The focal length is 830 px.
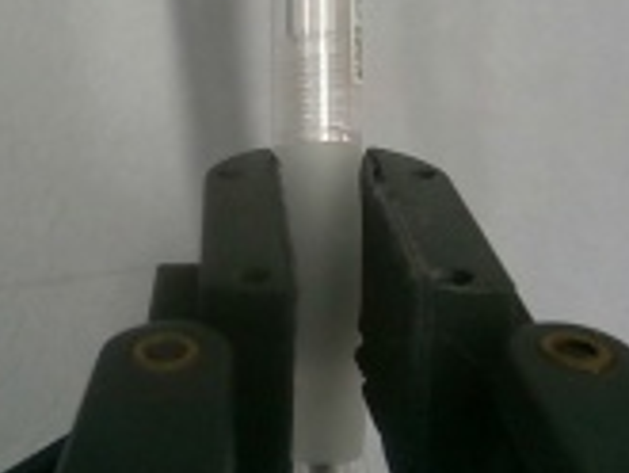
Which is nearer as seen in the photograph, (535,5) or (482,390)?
(482,390)

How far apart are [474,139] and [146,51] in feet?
0.205

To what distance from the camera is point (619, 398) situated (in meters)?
0.068

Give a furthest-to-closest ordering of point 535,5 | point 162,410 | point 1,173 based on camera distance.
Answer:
point 535,5, point 1,173, point 162,410

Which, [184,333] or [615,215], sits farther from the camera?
[615,215]

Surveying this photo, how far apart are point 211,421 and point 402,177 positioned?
0.041 m

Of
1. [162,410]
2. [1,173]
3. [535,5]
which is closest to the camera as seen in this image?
[162,410]

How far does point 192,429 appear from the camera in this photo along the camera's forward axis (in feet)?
0.202

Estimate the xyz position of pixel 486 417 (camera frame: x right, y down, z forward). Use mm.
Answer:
(15, 16, 77)

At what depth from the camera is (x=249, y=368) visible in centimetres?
7.6

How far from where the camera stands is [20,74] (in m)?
0.145

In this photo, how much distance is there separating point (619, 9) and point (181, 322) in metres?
0.126

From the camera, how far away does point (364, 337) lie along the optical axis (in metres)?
0.092

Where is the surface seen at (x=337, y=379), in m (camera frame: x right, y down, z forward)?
(0.002, 0.016, 0.093)

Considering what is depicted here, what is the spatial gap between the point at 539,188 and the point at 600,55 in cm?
3.0

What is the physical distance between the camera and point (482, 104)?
0.156 metres

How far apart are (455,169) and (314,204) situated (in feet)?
0.221

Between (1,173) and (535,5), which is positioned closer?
(1,173)

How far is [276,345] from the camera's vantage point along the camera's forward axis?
2.97 inches

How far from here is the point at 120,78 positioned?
0.148m

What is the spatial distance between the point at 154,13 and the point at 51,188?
0.125 ft

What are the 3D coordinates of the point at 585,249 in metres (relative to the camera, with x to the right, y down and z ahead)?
(0.048, 0.002, 0.154)

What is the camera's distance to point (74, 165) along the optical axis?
0.470ft
